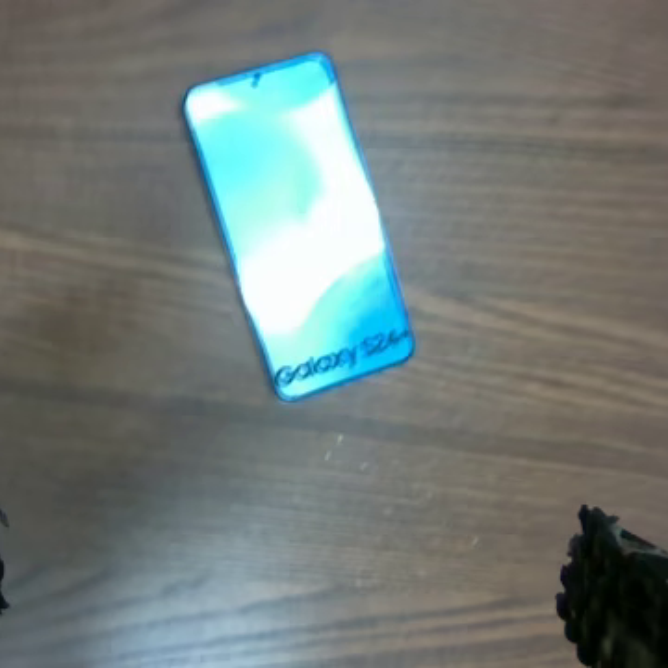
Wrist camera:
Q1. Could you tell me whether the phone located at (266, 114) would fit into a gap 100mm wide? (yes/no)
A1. yes

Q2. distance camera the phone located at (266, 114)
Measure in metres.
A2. It's about 0.286m away.

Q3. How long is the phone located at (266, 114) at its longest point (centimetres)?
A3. close to 15.5cm

